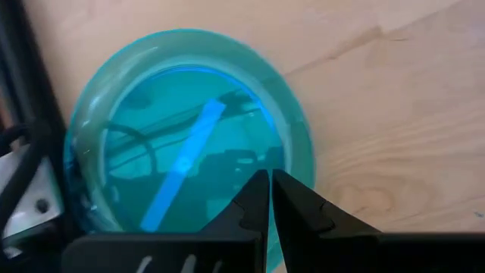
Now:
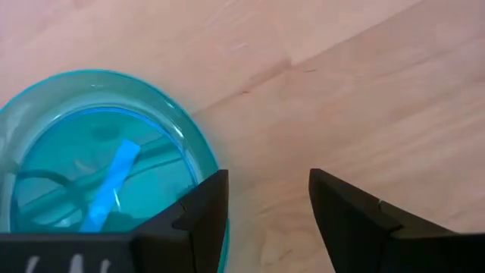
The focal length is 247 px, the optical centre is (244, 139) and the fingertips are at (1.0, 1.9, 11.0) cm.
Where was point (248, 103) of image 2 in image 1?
[335, 68]
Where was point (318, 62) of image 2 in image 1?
[409, 32]
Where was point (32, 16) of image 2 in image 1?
out of view
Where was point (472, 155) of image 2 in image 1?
out of view
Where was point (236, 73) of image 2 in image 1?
[325, 39]
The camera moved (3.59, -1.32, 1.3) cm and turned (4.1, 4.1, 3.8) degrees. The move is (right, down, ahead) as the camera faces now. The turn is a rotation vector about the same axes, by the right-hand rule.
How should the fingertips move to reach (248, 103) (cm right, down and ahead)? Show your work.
In image 1: (335, 68)
Lens distortion: small
With the camera's turn undone = (335, 68) rotated by (-4.1, -4.1, -3.8) degrees = (310, 83)
Disparity in x = 310 - 248 = 62 px
Pixels from centre = 310 - 244 = 66 px
Depth = (focal length * move right - pixels from centre * move ahead) / disparity = (247 * 3.59 - 66 * 1.3) / 62 = (886.73 - 85.8) / 62 = 800.93 / 62 = 12.9 cm
Right of the camera = (x - centre x) * depth / focal length = (248 - 244) * 12.9 / 247 = 0.2 cm
Down from the camera = (y - centre y) * depth / focal length = (103 - 139) * 12.9 / 247 = -1.9 cm
Offset = (right, down, depth) - fingertips = (0.2, -1.9, 12.9) - (1.0, 1.9, 11.0) = (-0.8, -3.8, 1.9) cm
Between the fingers? no
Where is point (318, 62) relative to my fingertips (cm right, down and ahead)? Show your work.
In image 1: (409, 32)
Lens distortion: small
With the camera's turn undone = (409, 32) rotated by (-4.1, -4.1, -3.8) degrees = (374, 47)
Disparity in x = 374 - 318 = 56 px
Pixels from centre = 374 - 244 = 130 px
Depth = (focal length * move right - pixels from centre * move ahead) / disparity = (247 * 3.59 - 130 * 1.3) / 56 = (886.73 - 169) / 56 = 717.73 / 56 = 12.8 cm
Right of the camera = (x - centre x) * depth / focal length = (318 - 244) * 12.8 / 247 = 3.8 cm
Down from the camera = (y - centre y) * depth / focal length = (62 - 139) * 12.8 / 247 = -4.0 cm
Offset = (right, down, depth) - fingertips = (3.8, -4.0, 12.8) - (1.0, 1.9, 11.0) = (2.8, -5.9, 1.8) cm
Between the fingers? no
